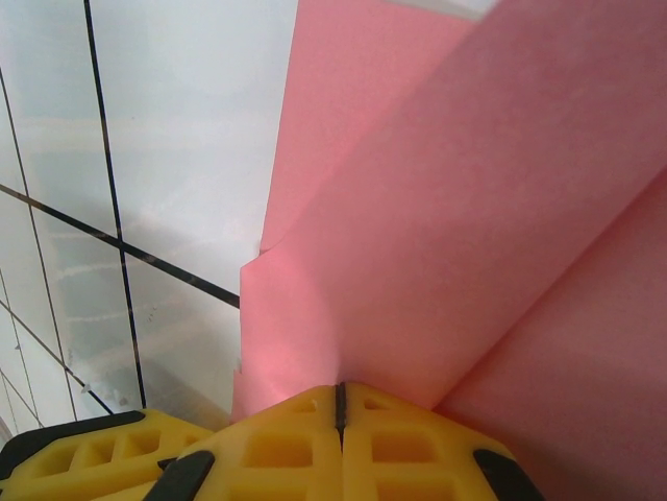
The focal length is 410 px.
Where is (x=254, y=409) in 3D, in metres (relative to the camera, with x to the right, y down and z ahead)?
(-0.023, 0.045, 0.120)

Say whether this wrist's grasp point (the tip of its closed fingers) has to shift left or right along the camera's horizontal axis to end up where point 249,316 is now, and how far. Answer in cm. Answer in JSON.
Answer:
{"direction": "left", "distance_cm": 2.5}

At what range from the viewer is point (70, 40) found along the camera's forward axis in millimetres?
138

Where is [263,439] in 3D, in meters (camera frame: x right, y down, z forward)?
(-0.012, 0.031, 0.069)

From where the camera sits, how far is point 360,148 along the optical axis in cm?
7.6

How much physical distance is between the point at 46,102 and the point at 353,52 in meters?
0.152

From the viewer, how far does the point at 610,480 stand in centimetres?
6.2

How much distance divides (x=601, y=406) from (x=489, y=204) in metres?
0.034

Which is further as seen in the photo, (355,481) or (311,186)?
(311,186)

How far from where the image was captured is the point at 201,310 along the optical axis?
12.6cm

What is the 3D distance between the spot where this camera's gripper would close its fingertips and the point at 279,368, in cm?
2.2

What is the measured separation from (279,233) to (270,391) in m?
0.046

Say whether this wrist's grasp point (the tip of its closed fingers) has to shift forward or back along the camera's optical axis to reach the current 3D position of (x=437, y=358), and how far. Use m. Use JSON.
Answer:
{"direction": "back", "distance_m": 0.017}

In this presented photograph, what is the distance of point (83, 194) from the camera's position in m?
0.162

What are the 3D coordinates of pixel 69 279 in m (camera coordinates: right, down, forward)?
(-0.129, 0.012, 0.200)

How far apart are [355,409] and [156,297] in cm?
9.6

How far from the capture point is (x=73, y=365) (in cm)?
23.1

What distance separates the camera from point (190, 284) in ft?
0.417

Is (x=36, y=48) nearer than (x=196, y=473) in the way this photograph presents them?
No

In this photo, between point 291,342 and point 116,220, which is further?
point 116,220

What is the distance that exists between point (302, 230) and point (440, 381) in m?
0.042

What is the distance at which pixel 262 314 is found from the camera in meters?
0.107

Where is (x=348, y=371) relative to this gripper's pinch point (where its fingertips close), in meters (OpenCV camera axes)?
(0.001, -0.008, -0.001)

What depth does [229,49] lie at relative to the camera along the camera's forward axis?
91 millimetres

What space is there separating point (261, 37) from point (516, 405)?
0.085 metres

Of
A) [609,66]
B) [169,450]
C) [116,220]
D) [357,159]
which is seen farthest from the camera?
[116,220]

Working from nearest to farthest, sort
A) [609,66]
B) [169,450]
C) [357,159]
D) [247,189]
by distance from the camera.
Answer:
[609,66] → [357,159] → [247,189] → [169,450]
